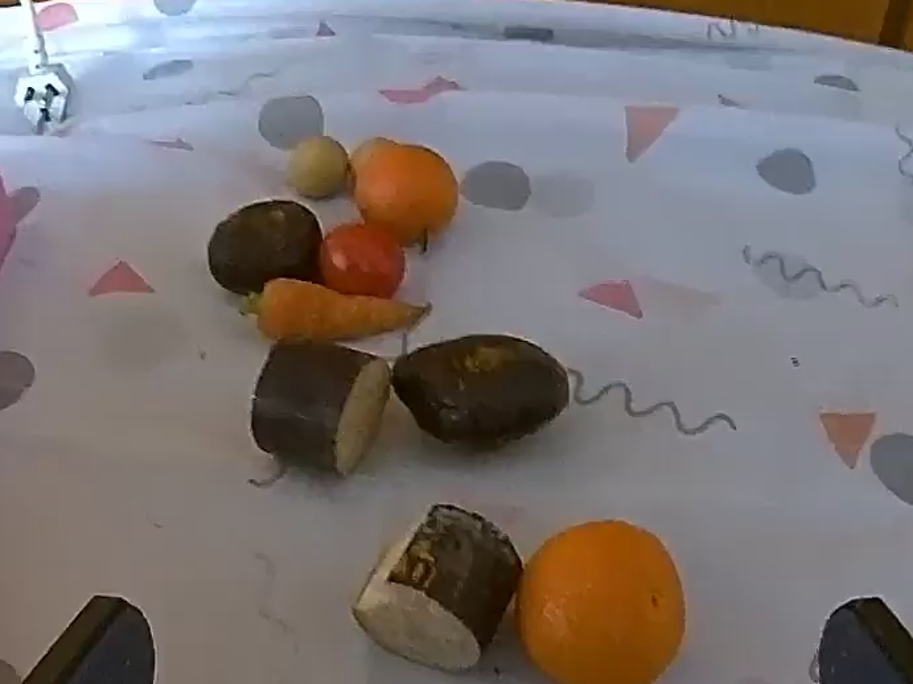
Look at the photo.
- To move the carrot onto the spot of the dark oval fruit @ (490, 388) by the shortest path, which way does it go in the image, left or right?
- Right
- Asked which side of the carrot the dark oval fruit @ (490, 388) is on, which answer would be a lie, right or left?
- Left
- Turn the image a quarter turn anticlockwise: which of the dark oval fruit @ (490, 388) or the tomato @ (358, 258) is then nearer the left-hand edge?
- The tomato
